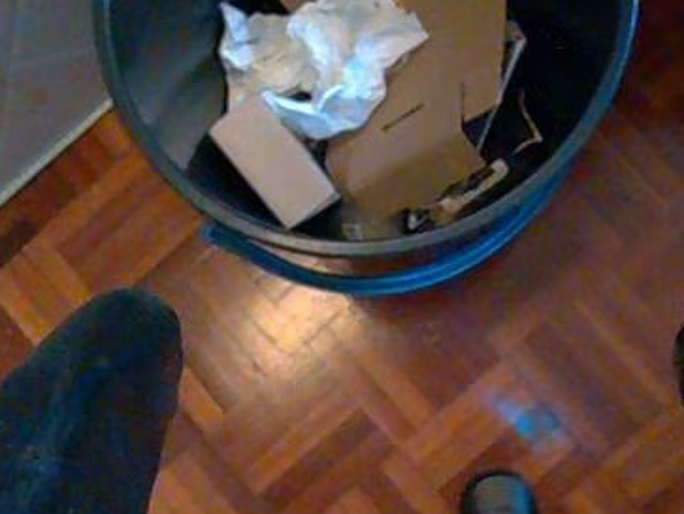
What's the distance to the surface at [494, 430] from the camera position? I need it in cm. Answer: around 62.5 cm
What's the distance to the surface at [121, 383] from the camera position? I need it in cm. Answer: around 7.9 cm
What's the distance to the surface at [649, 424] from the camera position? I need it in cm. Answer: around 61.1 cm
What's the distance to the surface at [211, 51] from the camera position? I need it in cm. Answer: around 51.7 cm
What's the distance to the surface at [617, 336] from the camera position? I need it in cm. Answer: around 62.3 cm
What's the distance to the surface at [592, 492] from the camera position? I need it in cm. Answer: around 60.8 cm
